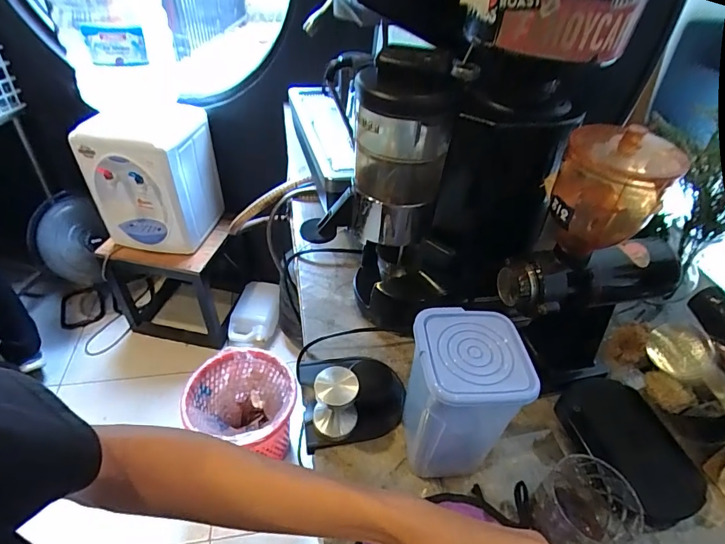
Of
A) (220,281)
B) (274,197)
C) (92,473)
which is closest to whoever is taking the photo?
(92,473)

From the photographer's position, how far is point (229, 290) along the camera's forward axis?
6.587 feet

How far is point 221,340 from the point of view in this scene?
1.737 metres

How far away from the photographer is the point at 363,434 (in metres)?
0.522

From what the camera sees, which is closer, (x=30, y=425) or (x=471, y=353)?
(x=30, y=425)

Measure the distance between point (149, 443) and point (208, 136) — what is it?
138.1cm

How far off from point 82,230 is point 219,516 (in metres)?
1.701

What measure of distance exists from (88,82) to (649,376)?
1371 millimetres

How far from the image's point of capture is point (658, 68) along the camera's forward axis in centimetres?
65.9

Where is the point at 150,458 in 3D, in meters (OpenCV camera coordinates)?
(-0.160, 0.141, 0.310)

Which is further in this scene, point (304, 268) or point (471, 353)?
point (304, 268)

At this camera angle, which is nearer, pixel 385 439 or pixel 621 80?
pixel 385 439

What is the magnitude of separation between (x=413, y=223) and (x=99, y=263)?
1460 millimetres

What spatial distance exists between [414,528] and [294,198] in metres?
0.760

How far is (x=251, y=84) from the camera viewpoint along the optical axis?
54.16 inches

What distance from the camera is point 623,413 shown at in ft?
1.798

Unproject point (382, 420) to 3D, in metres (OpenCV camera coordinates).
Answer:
(0.026, 0.194, 0.536)

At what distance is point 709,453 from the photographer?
541mm

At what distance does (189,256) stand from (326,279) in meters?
0.900

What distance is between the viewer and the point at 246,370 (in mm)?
1371

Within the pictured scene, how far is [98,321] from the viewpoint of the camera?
69.99 inches

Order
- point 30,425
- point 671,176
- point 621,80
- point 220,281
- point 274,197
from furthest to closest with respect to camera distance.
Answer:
point 220,281 → point 274,197 → point 621,80 → point 671,176 → point 30,425

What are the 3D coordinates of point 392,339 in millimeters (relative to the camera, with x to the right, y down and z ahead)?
(47, 107, 648)
